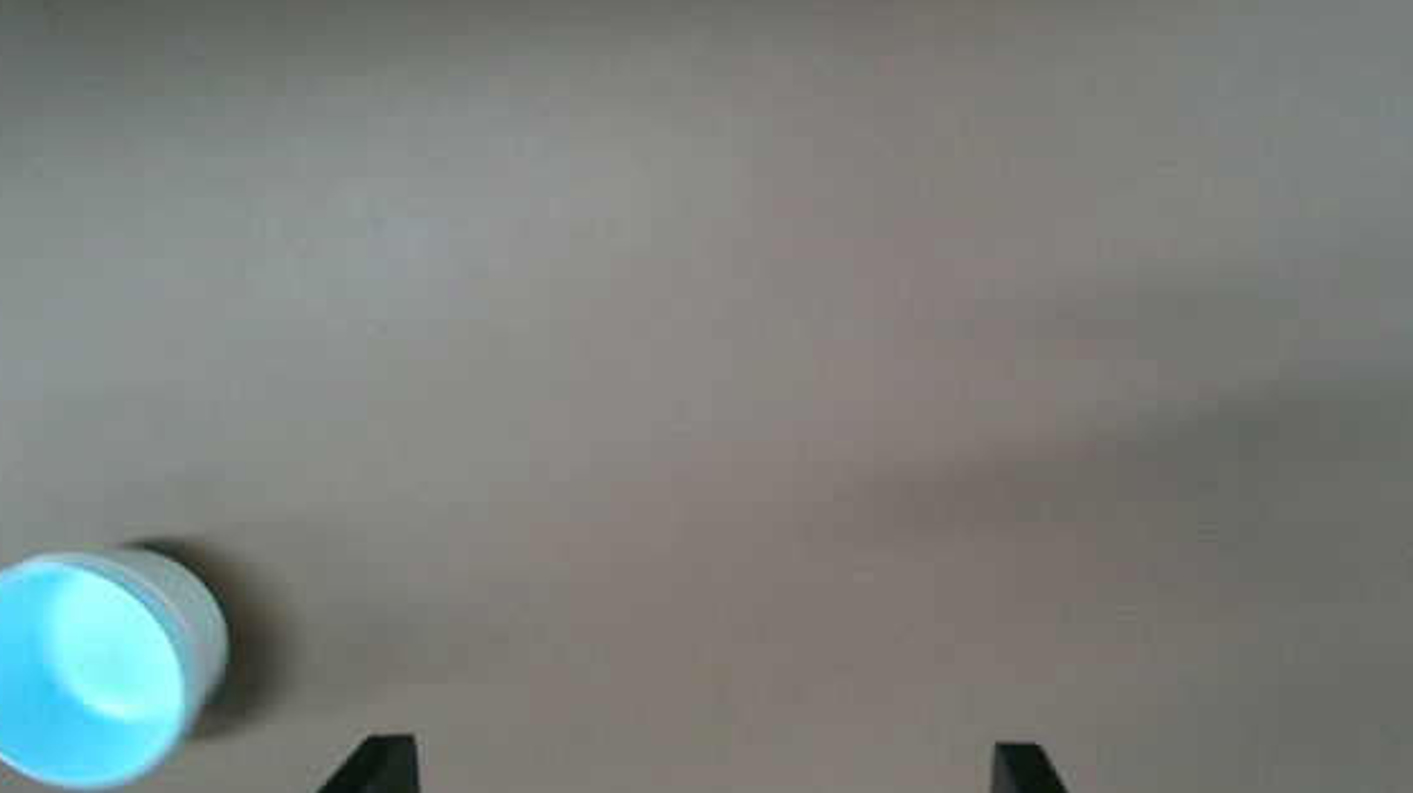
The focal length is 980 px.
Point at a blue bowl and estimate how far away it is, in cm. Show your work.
Position in the image: (69, 670)
Edges: (96, 556), (96, 789)
Apparent span = 789 − 556 = 233 px
True span ≈ 12.2 cm
Depth = focal length × true span ÷ apparent span = 980 × 12.2 ÷ 233 = 51.3 cm
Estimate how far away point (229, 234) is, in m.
0.509
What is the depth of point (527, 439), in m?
0.520
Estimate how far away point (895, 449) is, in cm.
51.3
